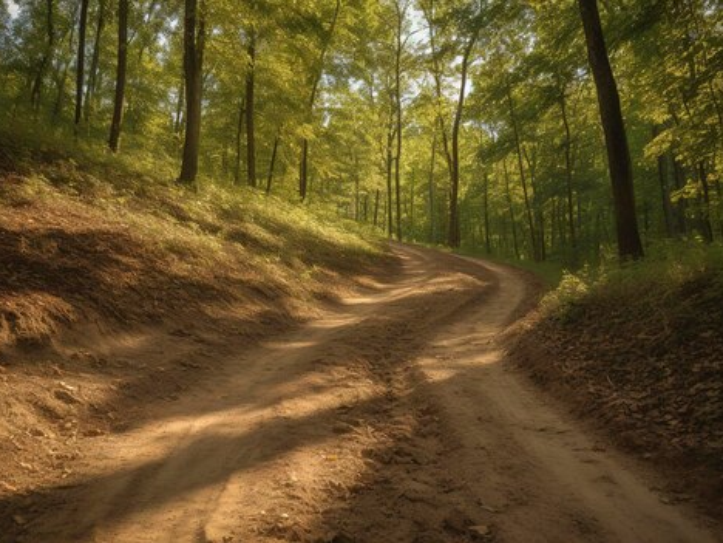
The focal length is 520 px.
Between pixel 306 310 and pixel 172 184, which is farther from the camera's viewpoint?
pixel 172 184

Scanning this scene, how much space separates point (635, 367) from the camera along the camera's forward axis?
7316 millimetres

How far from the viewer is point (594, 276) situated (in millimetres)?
12318

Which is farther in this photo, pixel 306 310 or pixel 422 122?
pixel 422 122

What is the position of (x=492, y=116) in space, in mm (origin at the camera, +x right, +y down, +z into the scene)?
(7191, -8579, 29539)

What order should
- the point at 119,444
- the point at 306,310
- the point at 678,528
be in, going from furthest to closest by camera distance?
the point at 306,310, the point at 119,444, the point at 678,528

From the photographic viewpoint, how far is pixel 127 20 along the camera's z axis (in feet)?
57.6

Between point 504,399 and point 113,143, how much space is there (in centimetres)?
1633

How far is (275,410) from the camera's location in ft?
21.1

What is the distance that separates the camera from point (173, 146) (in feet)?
98.8

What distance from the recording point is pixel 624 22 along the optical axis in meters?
11.5

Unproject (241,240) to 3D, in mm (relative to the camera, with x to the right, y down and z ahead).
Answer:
(-3602, -926, 15420)

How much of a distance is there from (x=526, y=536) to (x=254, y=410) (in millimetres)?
3512

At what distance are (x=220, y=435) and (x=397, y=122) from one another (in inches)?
1348

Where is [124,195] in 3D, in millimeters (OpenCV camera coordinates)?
(-6437, -2053, 13735)

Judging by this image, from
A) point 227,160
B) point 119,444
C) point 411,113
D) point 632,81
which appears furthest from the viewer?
point 411,113

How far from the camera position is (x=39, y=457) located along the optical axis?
4861mm

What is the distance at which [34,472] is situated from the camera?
460 centimetres

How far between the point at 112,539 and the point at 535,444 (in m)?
4.23

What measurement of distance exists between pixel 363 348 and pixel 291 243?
29.6ft

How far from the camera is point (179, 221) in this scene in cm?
1405

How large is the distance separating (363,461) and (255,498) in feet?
4.32

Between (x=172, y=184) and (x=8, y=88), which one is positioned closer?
(x=172, y=184)
